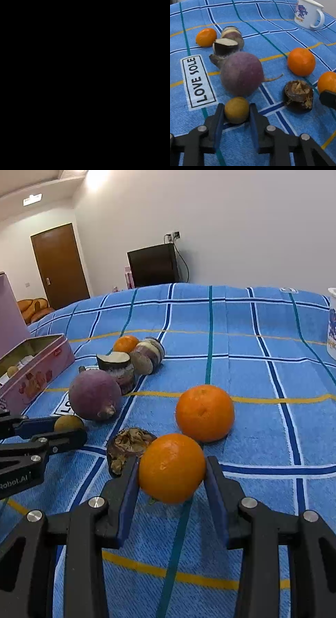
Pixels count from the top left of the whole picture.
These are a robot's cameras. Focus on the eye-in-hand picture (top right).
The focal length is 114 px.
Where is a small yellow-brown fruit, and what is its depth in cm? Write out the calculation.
Position in the image: (236, 109)
Edge pixels: (236, 96), (236, 124)
Size in the image = 124 - 96 = 28 px
Actual size ≈ 2.7 cm
Distance from the camera = focal length × actual size / size in the image = 114 × 2.7 / 28 = 11.0 cm
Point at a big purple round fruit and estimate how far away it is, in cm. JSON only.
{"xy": [242, 73], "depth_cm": 10.8}
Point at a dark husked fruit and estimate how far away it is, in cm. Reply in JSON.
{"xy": [299, 96], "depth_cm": 11.2}
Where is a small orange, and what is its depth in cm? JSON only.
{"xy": [206, 37], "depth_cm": 19.0}
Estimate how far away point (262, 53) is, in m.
0.19
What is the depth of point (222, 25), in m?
0.26
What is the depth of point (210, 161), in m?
0.09
